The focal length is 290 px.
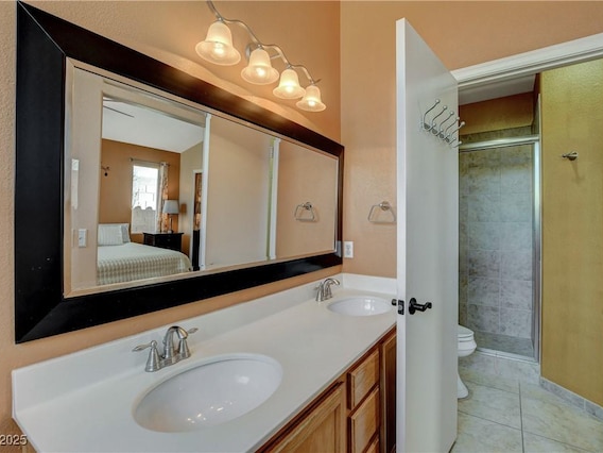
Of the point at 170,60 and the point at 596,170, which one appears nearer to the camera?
the point at 170,60

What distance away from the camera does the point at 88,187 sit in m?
0.88

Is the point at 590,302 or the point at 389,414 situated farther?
the point at 590,302

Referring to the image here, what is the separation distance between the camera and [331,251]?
2.02m

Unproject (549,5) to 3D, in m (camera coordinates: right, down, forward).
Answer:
(1.26, -1.12, 1.47)

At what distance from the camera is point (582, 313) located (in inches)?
78.3

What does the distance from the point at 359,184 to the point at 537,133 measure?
5.77 ft

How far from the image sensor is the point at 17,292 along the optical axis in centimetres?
75

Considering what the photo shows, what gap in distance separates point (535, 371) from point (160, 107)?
315 cm

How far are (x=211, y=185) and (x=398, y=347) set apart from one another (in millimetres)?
1016

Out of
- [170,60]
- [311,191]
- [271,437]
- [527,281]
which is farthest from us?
[527,281]

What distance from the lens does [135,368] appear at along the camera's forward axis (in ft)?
3.07

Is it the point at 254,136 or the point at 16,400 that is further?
the point at 254,136

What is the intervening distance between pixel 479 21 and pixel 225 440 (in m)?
2.25

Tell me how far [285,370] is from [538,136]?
2777 mm

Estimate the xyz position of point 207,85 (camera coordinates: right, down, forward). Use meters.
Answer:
(-0.38, -0.57, 1.19)

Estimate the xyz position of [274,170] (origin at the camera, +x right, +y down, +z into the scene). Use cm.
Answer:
(-14, -30, 158)

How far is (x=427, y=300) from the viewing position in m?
1.31

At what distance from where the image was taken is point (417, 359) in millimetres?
1237

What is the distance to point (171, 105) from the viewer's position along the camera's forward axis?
1089 mm

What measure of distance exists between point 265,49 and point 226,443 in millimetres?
1593

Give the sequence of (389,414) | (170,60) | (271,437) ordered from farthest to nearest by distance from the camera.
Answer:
(389,414) → (170,60) → (271,437)

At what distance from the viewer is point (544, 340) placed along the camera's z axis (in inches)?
87.2
